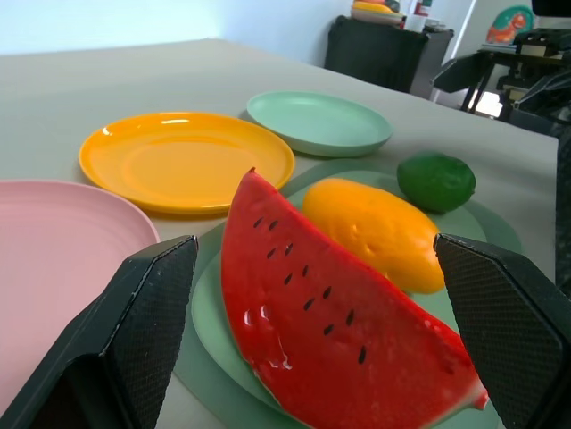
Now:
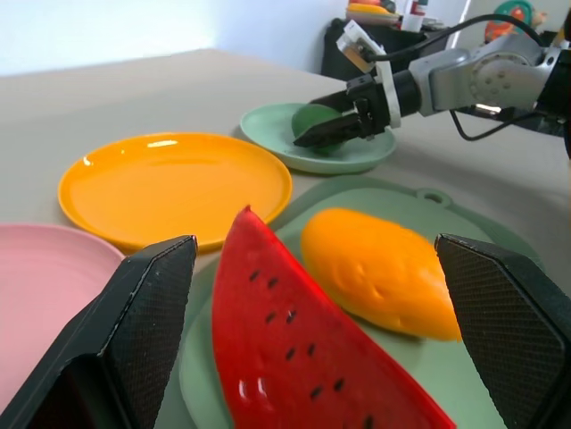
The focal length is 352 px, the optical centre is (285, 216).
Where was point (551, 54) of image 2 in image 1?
moved
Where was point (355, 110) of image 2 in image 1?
moved
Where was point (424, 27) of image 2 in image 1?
[426, 27]
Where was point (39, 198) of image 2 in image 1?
[60, 163]
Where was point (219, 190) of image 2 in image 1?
[226, 165]
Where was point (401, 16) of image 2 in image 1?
[404, 16]
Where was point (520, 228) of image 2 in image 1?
[503, 212]
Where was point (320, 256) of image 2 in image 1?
[320, 217]
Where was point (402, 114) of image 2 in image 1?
moved
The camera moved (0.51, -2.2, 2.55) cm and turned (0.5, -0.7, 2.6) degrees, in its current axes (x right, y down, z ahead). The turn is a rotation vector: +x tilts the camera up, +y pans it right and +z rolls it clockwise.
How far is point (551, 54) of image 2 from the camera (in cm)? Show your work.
In image 1: it moved, so can't triangulate
Depth by eye ~ 30.8 cm
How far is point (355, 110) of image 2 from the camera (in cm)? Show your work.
In image 1: it moved, so can't triangulate
Depth by eye ~ 38.8 cm
